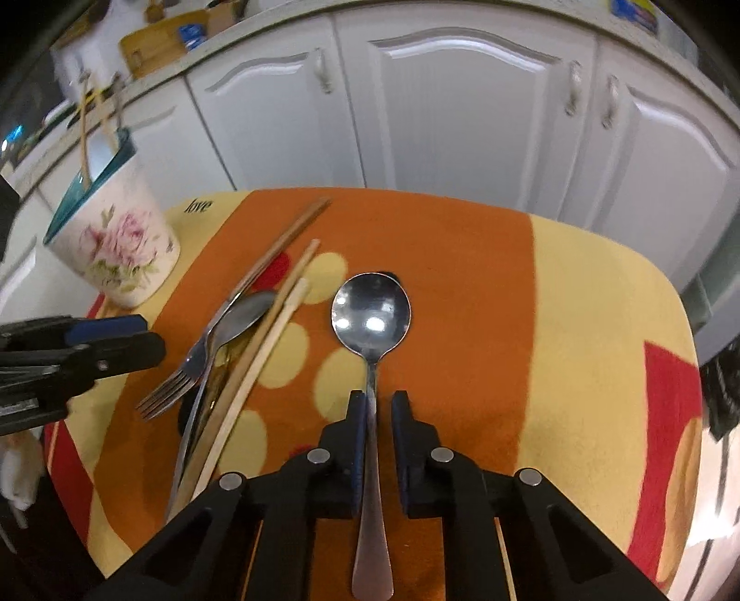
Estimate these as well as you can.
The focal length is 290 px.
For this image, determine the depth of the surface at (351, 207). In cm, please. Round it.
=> approx. 21 cm
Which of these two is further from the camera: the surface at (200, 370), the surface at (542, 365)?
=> the surface at (200, 370)
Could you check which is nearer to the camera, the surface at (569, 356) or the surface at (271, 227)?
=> the surface at (569, 356)
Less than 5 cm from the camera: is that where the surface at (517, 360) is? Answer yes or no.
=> no
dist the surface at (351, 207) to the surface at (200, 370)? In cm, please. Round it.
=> approx. 16 cm
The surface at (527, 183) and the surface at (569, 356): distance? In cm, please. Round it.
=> approx. 48 cm
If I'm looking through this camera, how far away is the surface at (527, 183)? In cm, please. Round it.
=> approx. 45 cm
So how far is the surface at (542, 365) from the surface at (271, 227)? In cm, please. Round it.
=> approx. 21 cm
